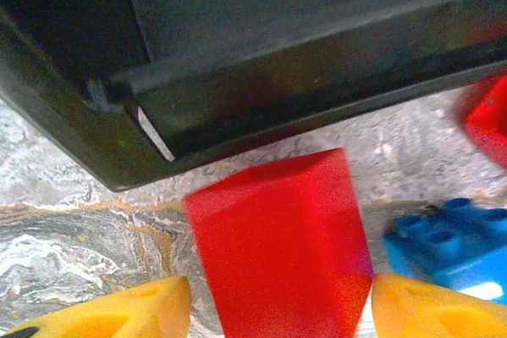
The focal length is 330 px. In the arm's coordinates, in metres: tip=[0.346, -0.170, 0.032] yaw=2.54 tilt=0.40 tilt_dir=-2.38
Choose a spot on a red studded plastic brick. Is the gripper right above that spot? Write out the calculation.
Red studded plastic brick: at (279, 245)
Spot straight below the gripper: (279, 293)
Gap right in the image ≈ -0.002 m
Gap up in the image ≈ 0.018 m
Image right, in the arm's axes = (cos(yaw), sin(yaw)) = (cos(2.54), sin(2.54)) = (-0.824, 0.566)
Image up, in the arm's axes = (-sin(yaw), cos(yaw)) = (-0.566, -0.824)
Move = gap right × image right + gap up × image up = -0.002 × (-0.824, 0.566) + 0.018 × (-0.566, -0.824) = (-0.009, -0.016) m
Goal = tip + move = (0.346, -0.170) + (-0.009, -0.016) = (0.337, -0.186) m
Distance to move = √((-0.009)² + (-0.016)²) = 0.018 m
Lined up (within 0.02 m)? 0.018 < 0.02, so yes
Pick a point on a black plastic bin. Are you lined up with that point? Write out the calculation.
Black plastic bin: at (255, 75)
Spot straight below the gripper: (279, 293)
Gap right in the image ≈ -0.007 m
Gap up in the image ≈ 0.054 m
Image right, in the arm's axes = (cos(yaw), sin(yaw)) = (cos(2.54), sin(2.54)) = (-0.824, 0.566)
Image up, in the arm's axes = (-sin(yaw), cos(yaw)) = (-0.566, -0.824)
Move = gap right × image right + gap up × image up = -0.007 × (-0.824, 0.566) + 0.054 × (-0.566, -0.824) = (-0.025, -0.048) m
Goal = tip + move = (0.346, -0.170) + (-0.025, -0.048) = (0.321, -0.218) m
Distance to move = √((-0.025)² + (-0.048)²) = 0.054 m
Lined up (within 0.02 m)? 0.054 ≥ 0.02, so no
